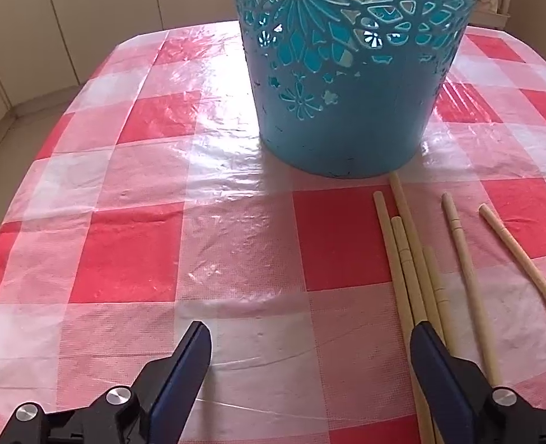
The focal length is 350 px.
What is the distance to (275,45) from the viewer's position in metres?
0.132

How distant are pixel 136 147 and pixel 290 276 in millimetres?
133

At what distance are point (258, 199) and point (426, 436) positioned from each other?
0.430ft

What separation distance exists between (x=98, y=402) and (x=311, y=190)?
13.7 cm

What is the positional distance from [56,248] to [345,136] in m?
0.160

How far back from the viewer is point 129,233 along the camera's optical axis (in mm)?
164

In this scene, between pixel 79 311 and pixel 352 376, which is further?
pixel 79 311

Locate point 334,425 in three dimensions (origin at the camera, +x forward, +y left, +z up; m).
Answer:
(0.105, -0.020, -0.071)

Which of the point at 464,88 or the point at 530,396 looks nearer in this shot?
the point at 530,396

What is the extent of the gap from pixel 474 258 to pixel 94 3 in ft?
3.931

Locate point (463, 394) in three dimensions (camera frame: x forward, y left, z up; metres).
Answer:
(0.069, -0.047, -0.043)

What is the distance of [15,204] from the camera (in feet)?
0.601

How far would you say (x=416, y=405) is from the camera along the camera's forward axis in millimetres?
106

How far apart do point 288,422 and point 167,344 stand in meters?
0.056

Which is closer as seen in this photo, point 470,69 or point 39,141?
point 470,69

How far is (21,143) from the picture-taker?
3.291ft

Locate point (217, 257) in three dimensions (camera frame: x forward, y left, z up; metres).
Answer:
(0.153, 0.025, -0.015)

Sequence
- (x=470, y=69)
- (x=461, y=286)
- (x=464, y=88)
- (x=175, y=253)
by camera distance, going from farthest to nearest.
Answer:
(x=470, y=69)
(x=464, y=88)
(x=175, y=253)
(x=461, y=286)

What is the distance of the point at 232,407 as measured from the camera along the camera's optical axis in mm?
111

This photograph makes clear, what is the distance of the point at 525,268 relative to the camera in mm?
135

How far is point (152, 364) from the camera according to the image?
9.0cm

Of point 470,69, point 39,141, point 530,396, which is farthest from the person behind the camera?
point 39,141

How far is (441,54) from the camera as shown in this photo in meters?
0.122
